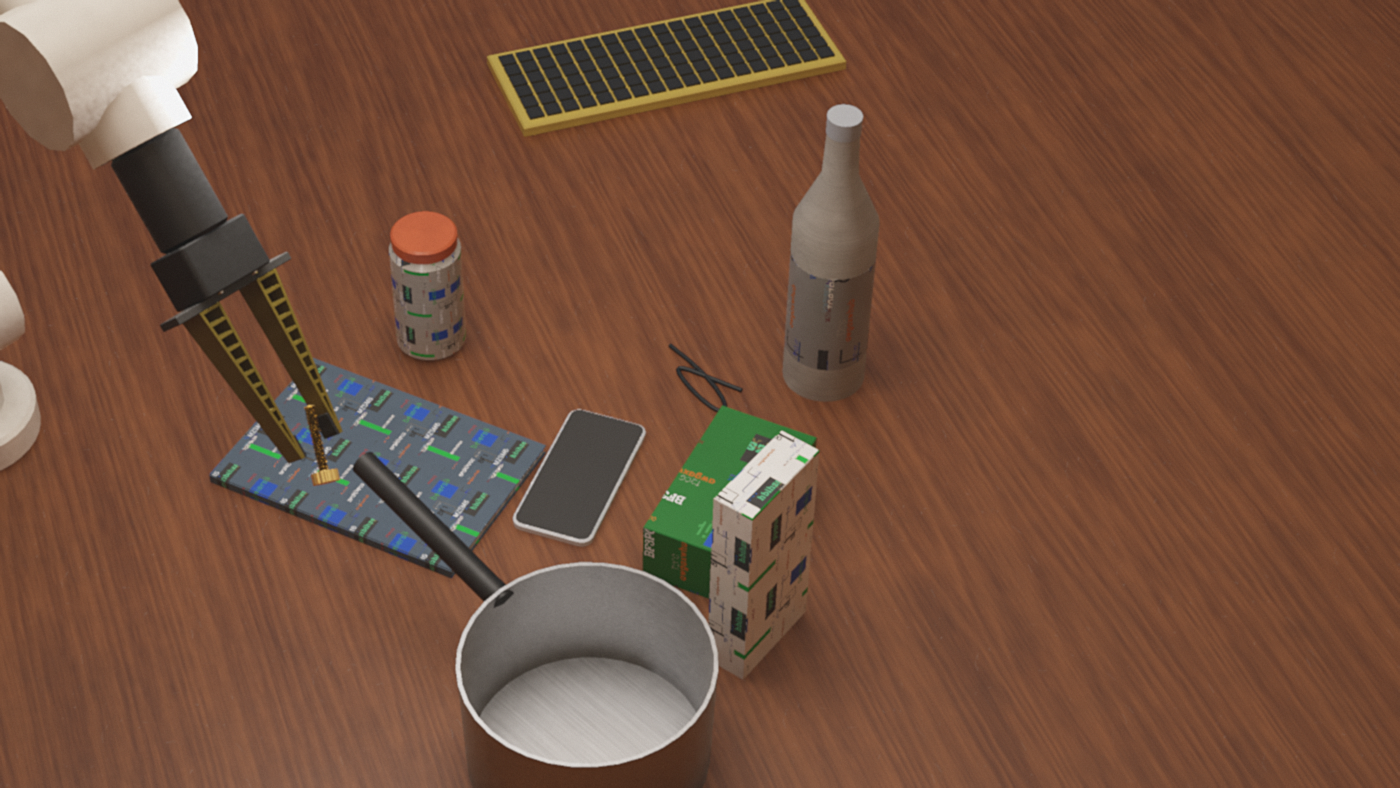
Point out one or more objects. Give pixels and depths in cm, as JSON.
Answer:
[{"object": "pot", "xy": [572, 668], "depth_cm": 198.5}]

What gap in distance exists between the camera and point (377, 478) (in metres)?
1.946

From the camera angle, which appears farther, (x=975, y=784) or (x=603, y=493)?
(x=603, y=493)

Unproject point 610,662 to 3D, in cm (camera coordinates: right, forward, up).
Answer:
(-7.4, 199.1, -22.1)

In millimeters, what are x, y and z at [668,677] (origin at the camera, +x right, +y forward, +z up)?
(-26, 1974, -231)

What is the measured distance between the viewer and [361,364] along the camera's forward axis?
2.240 m

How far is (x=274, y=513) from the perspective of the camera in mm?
2105

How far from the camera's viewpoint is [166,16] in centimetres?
163.0

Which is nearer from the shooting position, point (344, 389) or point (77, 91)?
point (77, 91)

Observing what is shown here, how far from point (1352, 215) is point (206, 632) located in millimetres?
1204

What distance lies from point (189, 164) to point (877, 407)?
0.781 meters

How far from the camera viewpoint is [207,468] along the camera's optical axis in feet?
7.025

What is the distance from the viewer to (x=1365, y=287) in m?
2.351

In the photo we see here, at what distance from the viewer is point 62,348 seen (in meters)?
2.245

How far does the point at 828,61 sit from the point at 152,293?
0.753m

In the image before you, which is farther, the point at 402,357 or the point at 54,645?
the point at 402,357

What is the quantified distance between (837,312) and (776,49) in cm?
52.8

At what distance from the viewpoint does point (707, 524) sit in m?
2.025
